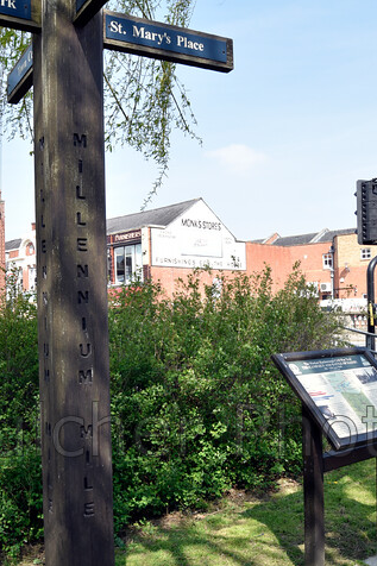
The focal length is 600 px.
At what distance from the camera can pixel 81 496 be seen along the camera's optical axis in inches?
94.8

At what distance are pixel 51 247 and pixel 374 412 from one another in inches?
117

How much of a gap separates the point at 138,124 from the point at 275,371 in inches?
138

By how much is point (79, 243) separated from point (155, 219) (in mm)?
56851

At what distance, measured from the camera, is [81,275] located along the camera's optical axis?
8.11 ft

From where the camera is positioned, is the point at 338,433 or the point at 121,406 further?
the point at 121,406

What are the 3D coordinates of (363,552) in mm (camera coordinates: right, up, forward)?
(1304, -2020, 4532)

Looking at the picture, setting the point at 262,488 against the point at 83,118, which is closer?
the point at 83,118

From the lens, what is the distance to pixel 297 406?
671 centimetres

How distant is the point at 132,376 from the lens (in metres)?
5.60

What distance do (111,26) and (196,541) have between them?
3.87 meters

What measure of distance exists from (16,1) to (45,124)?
509 millimetres

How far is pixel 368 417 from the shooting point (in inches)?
172

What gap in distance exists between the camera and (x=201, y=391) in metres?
5.79

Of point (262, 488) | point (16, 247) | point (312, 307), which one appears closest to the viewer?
point (262, 488)

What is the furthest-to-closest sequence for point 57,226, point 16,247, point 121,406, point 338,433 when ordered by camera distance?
point 16,247 → point 121,406 → point 338,433 → point 57,226

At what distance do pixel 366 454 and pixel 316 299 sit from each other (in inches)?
149

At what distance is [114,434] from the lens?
5.34 metres

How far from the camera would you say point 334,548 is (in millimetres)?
4621

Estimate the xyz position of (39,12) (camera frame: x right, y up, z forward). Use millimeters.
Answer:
(-626, 1132, 2546)

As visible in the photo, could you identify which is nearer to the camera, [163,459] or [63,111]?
[63,111]

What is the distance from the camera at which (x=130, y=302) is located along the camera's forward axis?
269 inches

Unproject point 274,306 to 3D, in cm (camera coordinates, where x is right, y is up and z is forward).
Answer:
(104, -29, 749)
